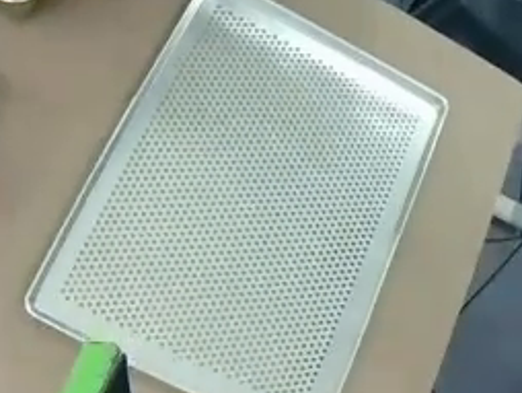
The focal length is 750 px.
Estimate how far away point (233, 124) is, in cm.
75.4
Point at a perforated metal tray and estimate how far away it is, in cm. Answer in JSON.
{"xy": [225, 247], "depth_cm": 71.5}
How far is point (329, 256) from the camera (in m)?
0.749
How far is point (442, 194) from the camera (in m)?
0.812
